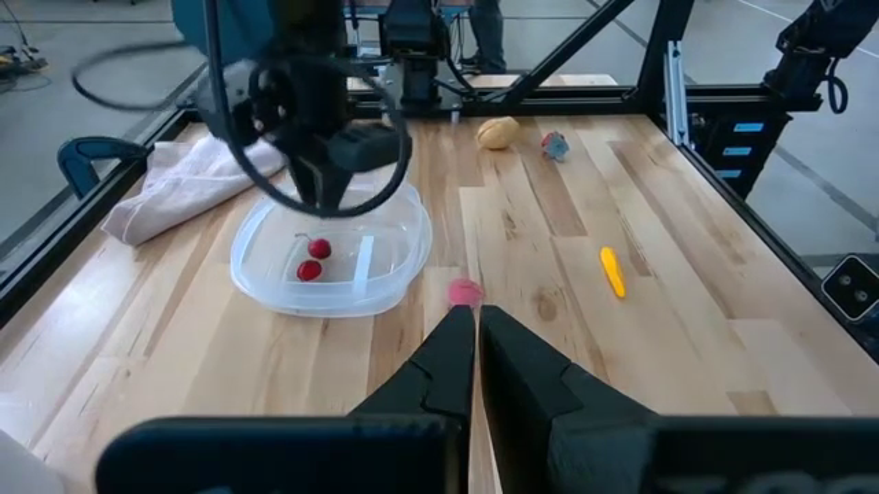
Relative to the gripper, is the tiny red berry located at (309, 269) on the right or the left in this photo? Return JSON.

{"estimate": "left"}

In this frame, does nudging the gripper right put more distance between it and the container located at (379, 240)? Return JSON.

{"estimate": true}

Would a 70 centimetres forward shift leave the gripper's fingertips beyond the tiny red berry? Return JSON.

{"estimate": true}

